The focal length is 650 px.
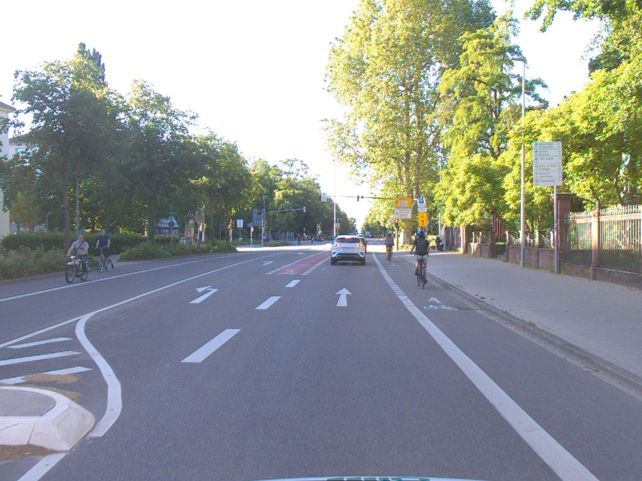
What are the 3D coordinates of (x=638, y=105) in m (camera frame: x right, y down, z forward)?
(9.35, -3.79, 18.73)

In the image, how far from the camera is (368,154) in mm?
63713

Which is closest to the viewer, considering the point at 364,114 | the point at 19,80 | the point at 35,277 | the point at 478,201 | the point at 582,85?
the point at 582,85

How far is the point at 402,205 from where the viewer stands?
227 ft

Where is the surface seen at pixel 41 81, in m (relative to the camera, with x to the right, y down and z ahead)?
(-12.13, -6.59, 28.50)

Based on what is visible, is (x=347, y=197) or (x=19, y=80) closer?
(x=19, y=80)

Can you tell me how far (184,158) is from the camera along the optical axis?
4259cm

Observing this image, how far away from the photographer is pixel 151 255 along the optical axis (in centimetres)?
4361

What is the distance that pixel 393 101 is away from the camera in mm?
66733

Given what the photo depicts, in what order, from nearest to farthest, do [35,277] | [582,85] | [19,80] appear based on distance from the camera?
[582,85], [35,277], [19,80]

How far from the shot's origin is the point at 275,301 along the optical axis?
1554cm

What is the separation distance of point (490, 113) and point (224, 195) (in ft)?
82.7

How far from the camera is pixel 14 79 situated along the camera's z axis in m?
29.7

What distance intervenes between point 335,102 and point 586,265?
53.2m

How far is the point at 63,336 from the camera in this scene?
32.1 ft

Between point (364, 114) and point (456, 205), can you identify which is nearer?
point (456, 205)

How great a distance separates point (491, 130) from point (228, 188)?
24.3m

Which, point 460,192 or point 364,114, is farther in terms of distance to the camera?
point 364,114

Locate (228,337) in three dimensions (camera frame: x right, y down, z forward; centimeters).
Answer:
(-142, 141, 999)

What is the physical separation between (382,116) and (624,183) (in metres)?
35.1

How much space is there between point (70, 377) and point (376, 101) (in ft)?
187

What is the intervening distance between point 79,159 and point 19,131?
2765 millimetres

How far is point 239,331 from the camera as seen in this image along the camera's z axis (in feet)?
35.0
